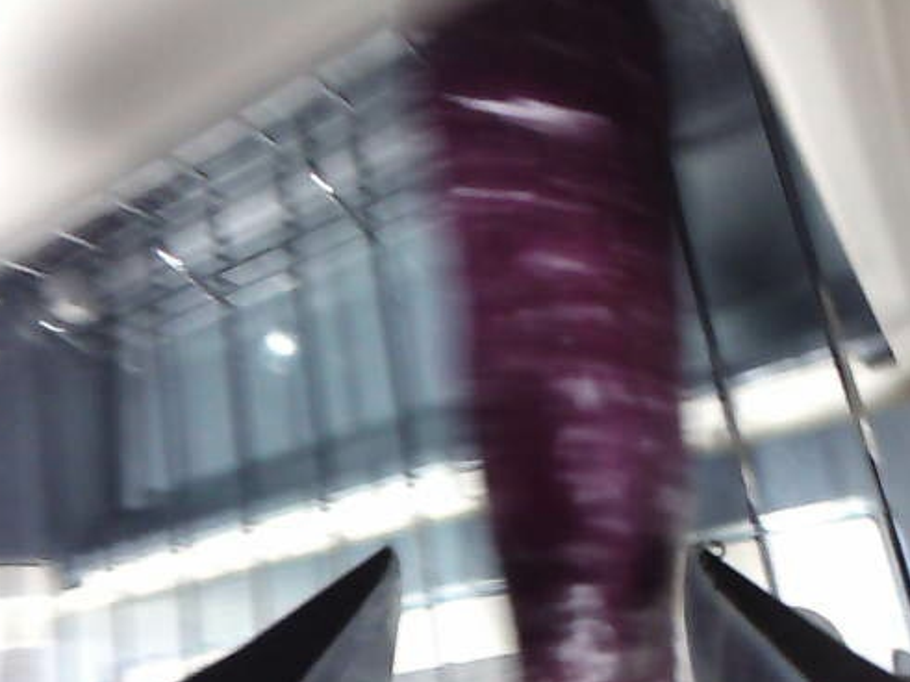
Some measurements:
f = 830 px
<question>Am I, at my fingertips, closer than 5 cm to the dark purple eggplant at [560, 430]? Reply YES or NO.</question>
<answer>YES.</answer>
